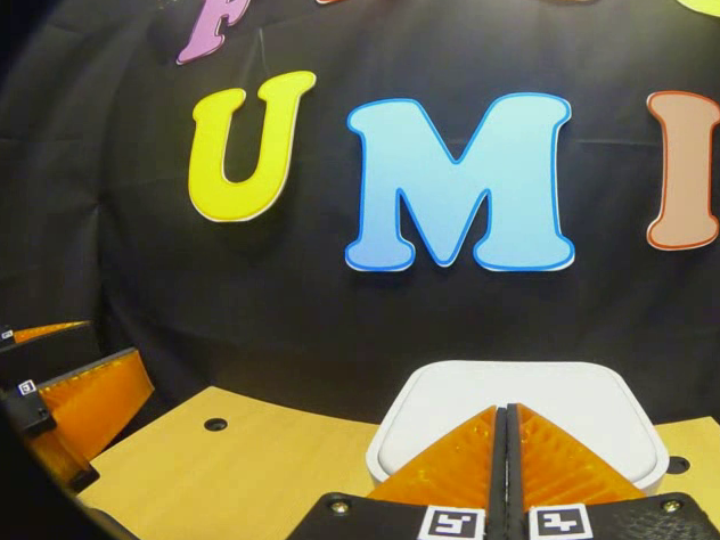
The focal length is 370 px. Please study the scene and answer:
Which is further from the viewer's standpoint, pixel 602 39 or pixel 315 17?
pixel 315 17

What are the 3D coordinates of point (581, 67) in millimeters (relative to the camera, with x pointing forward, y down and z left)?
(408, -369, -312)

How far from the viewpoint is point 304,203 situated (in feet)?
1.987

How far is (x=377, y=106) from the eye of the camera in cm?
53.1

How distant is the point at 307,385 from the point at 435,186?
1.560ft

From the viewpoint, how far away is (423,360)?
1.864ft

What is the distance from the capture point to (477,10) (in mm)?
462

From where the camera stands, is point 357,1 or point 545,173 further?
point 357,1

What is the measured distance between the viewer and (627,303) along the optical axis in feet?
1.448

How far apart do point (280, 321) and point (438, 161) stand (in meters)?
0.418

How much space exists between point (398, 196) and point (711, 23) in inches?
28.51

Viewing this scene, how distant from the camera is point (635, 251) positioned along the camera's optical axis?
0.423 meters

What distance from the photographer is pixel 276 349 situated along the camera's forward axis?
2.239 ft

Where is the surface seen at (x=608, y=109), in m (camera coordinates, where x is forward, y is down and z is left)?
(0.401, -0.282, -0.350)

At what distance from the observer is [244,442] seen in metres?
0.586

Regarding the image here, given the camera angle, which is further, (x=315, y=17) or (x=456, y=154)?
(x=315, y=17)

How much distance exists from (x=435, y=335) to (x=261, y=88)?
60.7 cm

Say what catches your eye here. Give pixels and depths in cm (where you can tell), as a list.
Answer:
- white desktop bin [572,402]
- light wooden table [251,481]: 47.5 cm
